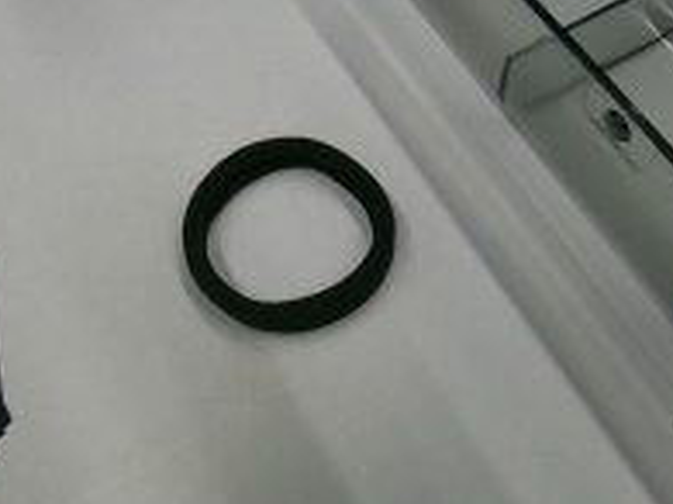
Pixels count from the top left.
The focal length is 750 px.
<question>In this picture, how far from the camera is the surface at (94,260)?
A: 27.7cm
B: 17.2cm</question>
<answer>B</answer>
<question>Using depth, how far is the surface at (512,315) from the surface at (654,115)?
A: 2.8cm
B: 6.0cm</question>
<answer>B</answer>
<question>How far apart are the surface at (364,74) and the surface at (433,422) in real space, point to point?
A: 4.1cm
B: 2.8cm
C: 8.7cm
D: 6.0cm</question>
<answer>C</answer>
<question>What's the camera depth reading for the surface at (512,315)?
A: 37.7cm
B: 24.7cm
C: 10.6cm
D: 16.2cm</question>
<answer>D</answer>
